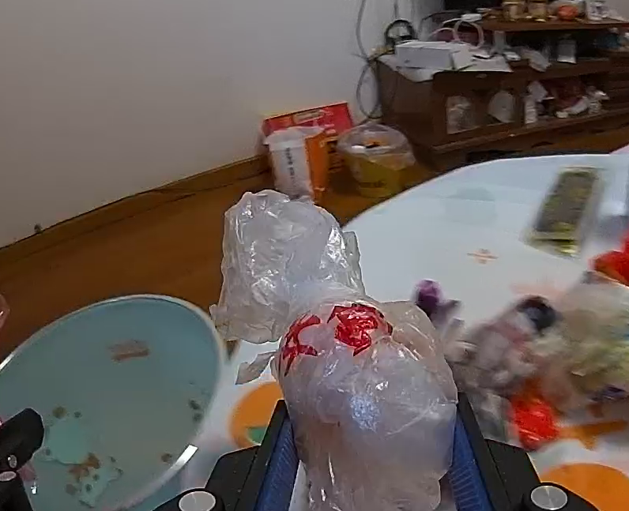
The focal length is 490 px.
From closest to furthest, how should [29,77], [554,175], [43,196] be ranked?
[554,175] → [29,77] → [43,196]

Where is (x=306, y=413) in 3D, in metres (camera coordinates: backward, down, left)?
(-0.104, 0.035, 0.002)

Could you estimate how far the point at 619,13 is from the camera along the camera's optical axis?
2.211 m

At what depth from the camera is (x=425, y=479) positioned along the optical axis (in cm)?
10.2

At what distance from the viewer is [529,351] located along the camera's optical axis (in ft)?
0.631

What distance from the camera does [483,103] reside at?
1.781 metres

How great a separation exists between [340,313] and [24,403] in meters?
0.367

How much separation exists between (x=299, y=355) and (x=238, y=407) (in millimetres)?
159

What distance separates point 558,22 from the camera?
1.664m

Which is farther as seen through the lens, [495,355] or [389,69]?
[389,69]

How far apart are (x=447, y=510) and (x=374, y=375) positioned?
9.5 centimetres

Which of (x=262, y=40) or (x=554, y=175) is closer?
(x=554, y=175)

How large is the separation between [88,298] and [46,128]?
77.3cm

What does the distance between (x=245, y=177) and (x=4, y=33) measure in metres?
1.245

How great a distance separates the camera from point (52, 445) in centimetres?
37.2

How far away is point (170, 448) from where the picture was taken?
45.9 centimetres

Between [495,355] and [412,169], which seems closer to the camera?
[495,355]

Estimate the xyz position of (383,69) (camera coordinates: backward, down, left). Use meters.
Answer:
(-1.965, -0.799, -0.280)

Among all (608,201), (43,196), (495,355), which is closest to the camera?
(495,355)

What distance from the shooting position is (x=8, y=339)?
1.439m

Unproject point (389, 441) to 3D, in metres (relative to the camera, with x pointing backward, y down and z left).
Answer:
(-0.098, 0.039, -0.016)

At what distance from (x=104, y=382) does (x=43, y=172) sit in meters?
1.791

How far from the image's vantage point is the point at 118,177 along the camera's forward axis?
196.8 cm
